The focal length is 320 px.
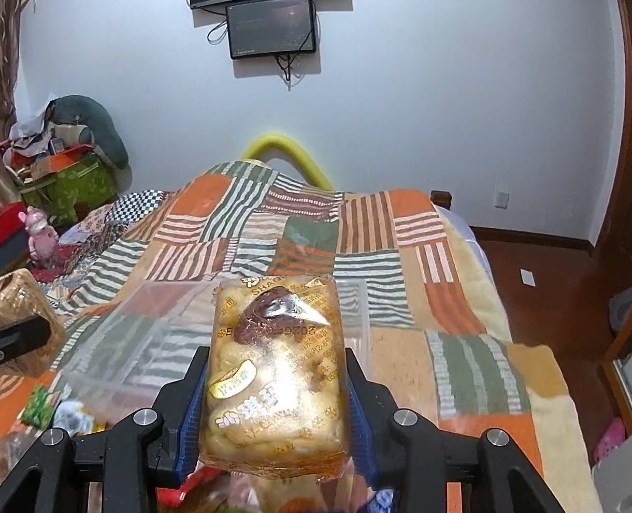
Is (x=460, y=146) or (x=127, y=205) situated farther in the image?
(x=460, y=146)

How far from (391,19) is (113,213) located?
146.8cm

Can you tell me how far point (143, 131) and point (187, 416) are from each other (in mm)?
1837

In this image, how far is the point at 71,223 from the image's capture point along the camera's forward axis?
1268 millimetres

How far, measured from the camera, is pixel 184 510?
0.140m

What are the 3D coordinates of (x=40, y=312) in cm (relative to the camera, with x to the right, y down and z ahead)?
(-14.4, 2.8, 12.1)

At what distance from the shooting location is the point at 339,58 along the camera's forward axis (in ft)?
4.219

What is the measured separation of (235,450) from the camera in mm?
79

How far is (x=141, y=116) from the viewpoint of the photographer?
4.736 feet

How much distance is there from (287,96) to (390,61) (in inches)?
20.72

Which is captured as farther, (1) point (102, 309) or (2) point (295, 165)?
(2) point (295, 165)

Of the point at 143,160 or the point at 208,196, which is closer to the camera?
the point at 208,196

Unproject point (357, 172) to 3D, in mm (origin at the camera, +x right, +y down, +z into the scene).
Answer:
(217, -431, 1596)

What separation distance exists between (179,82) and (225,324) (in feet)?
5.528

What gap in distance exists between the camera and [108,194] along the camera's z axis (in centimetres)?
155.2

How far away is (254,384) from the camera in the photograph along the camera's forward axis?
9.0 cm

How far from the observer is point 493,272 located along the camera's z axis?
1.452 meters

